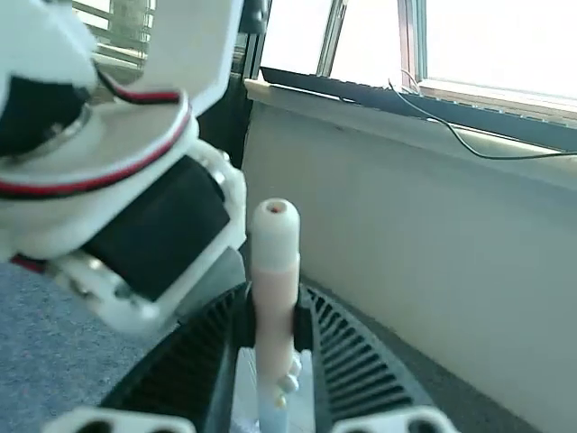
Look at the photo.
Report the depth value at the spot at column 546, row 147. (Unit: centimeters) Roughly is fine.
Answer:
It's 38 cm away.
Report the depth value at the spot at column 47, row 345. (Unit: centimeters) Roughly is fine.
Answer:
It's 39 cm away.
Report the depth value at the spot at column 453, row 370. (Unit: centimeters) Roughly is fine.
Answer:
It's 49 cm away.
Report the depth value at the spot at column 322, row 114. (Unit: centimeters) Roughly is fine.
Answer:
It's 57 cm away.
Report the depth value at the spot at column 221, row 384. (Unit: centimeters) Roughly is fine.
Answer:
It's 9 cm away.
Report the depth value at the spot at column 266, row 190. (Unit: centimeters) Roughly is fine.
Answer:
It's 73 cm away.
